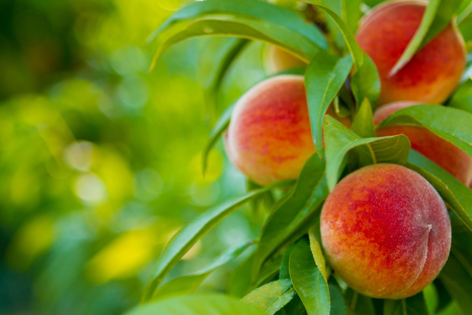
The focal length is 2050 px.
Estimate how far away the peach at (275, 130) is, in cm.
124.5
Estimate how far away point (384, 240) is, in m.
1.176
